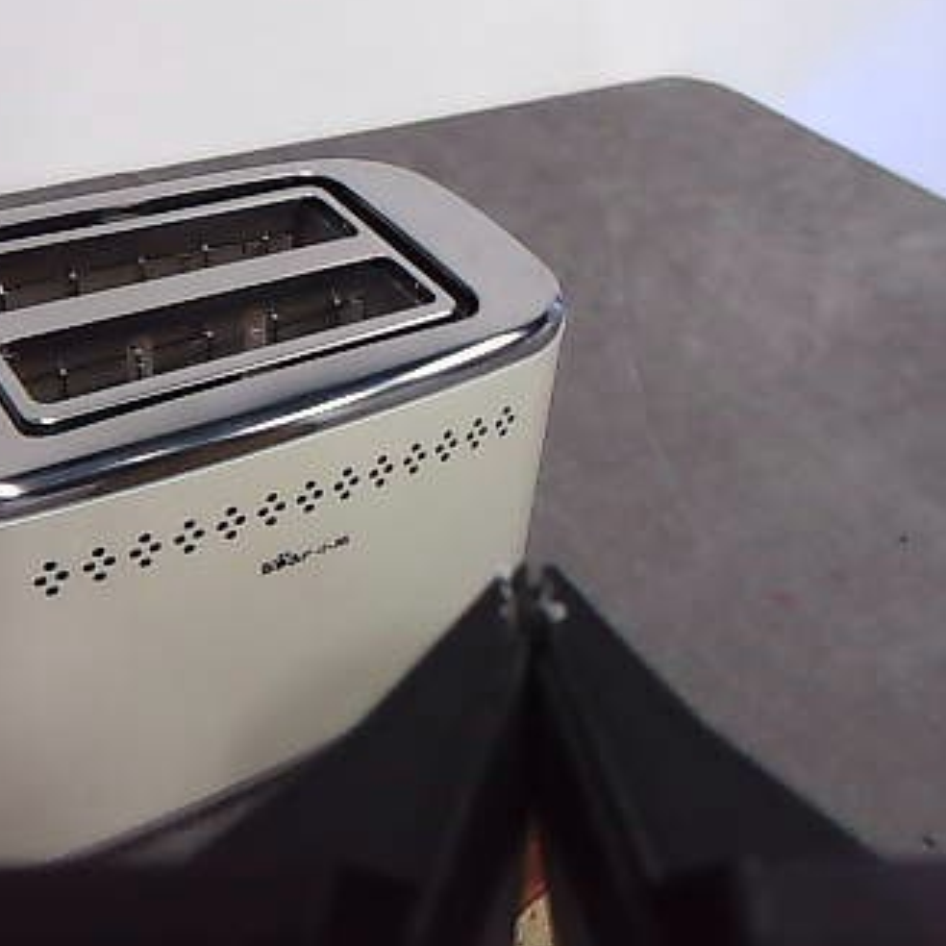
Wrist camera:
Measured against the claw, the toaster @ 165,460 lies left.
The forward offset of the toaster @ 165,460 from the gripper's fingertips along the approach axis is 21.7 cm.
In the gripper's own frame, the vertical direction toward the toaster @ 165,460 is down.
